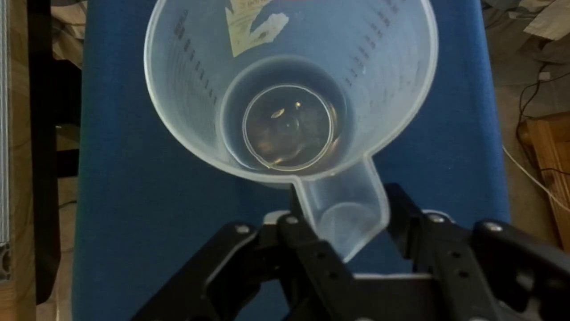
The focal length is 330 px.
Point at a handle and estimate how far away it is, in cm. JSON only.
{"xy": [343, 199], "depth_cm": 14.3}
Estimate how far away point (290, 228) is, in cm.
11.9
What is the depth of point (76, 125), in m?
0.501
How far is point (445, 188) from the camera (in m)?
0.268
